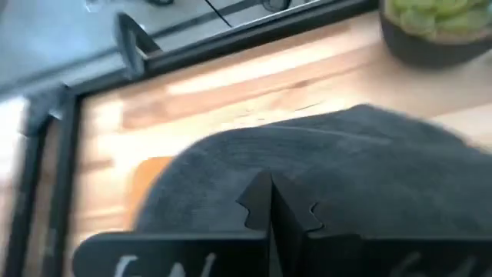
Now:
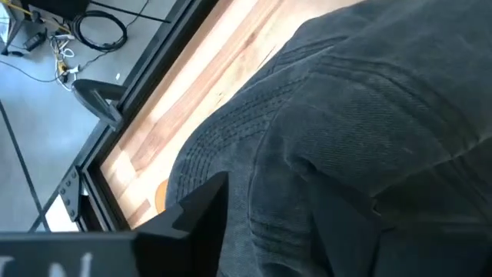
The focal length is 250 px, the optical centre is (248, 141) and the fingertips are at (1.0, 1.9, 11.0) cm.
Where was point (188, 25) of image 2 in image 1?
[256, 37]
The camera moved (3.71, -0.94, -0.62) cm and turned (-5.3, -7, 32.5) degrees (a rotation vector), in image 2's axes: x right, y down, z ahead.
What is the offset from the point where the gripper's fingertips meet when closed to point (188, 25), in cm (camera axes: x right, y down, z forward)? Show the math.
In image 1: (256, 37)
Lens distortion: small
With the camera's turn undone = (256, 37) rotated by (5.3, 7, -32.5) degrees = (220, 14)
Disparity in x = 220 − 188 = 32 px
Pixels from centre = 220 − 248 = -28 px
Depth = (focal length × move right − pixels from centre × move ahead) ÷ disparity = (250 × 3.71 − (-28) × (-0.62)) ÷ 32 = (927.5 − 17.36) ÷ 32 = 910.14 ÷ 32 = 28.4 cm
Right of the camera = (x − centre x) × depth ÷ focal length = (188 − 248) × 28.4 ÷ 250 = -6.8 cm
Down from the camera = (y − centre y) × depth ÷ focal length = (25 − 141) × 28.4 ÷ 250 = -13.2 cm
From the fingertips = (right, down, depth) − fingertips = (-6.8, -13.2, 28.4) − (1.0, 1.9, 11.0) = (-7.8, -15.1, 17.4) cm
Between the fingers? no
